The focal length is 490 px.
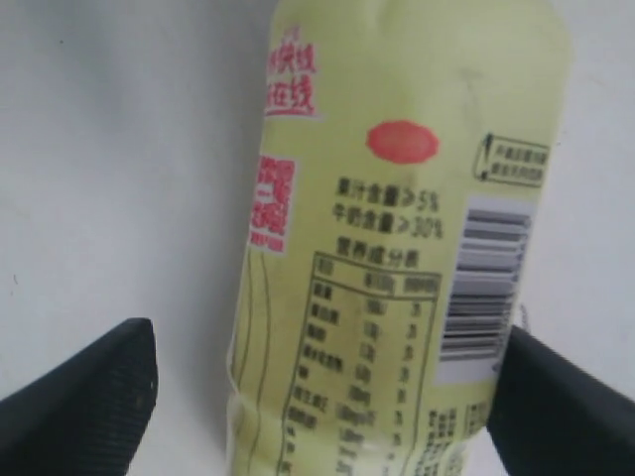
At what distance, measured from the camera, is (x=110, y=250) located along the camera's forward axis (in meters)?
0.173

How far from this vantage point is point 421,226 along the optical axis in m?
0.085

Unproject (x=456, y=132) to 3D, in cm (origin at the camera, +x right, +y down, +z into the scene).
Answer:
(2.4, -1.5, 8.4)

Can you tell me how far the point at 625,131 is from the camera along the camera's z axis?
0.147m

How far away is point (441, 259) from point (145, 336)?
0.068 m

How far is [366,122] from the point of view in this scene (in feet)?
0.277

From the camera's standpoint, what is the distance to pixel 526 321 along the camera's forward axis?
0.156 metres

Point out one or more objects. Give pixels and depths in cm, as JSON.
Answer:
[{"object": "yellow-label bottle", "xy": [397, 248], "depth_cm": 8.5}]

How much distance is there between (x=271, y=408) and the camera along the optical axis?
0.316ft

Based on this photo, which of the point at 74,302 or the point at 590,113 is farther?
the point at 74,302

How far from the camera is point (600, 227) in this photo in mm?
150

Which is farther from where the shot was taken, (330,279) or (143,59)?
(143,59)

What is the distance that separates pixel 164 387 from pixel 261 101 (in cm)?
10.6

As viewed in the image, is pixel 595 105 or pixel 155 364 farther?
pixel 595 105

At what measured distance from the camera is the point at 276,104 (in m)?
0.096

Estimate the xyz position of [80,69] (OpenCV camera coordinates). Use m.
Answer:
(-0.080, -0.051, 0.168)

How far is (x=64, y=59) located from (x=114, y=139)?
0.032m
